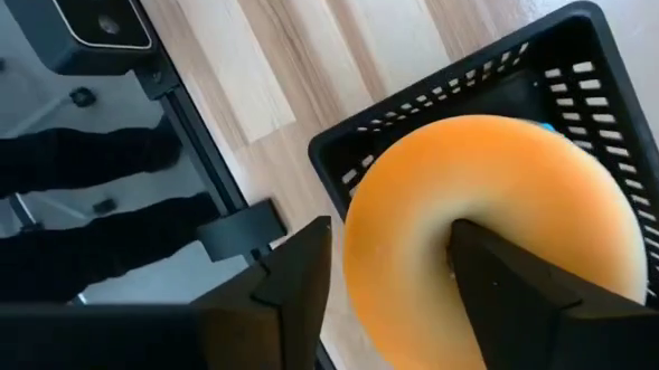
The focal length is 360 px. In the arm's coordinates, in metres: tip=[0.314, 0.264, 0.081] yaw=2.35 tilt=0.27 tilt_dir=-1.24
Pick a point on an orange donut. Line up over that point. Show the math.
Orange donut: pixel (483, 169)
Going straight down, the gripper lands at: (393, 232)
Gap right in the image ≈ 0.024 m
Gap up in the image ≈ 0.023 m
Image right, in the arm's axes = (cos(yaw), sin(yaw)) = (cos(2.35), sin(2.35)) = (-0.703, 0.711)
Image up, in the arm's axes = (-sin(yaw), cos(yaw)) = (-0.711, -0.703)
Move = gap right × image right + gap up × image up = 0.024 × (-0.703, 0.711) + 0.023 × (-0.711, -0.703) = (-0.033, 0.001) m
New position = tip + move = (0.314, 0.264) + (-0.033, 0.001) = (0.281, 0.265) m
Distance to move = √((-0.033)² + 0.001²) = 0.033 m
Already lined up (within 0.02 m)? 0.033 ≥ 0.02, so no
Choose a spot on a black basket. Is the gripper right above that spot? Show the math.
Black basket: pixel (545, 77)
Going straight down, the gripper lands at: (393, 232)
Gap right in the image ≈ 0.056 m
Gap up in the image ≈ 0.047 m
Image right, in the arm's axes = (cos(yaw), sin(yaw)) = (cos(2.35), sin(2.35)) = (-0.703, 0.711)
Image up, in the arm's axes = (-sin(yaw), cos(yaw)) = (-0.711, -0.703)
Move = gap right × image right + gap up × image up = 0.056 × (-0.703, 0.711) + 0.047 × (-0.711, -0.703) = (-0.073, 0.007) m
New position = tip + move = (0.314, 0.264) + (-0.073, 0.007) = (0.241, 0.271) m
Distance to move = √((-0.073)² + 0.007²) = 0.073 m
Lined up (within 0.02 m)? 0.073 ≥ 0.02, so no
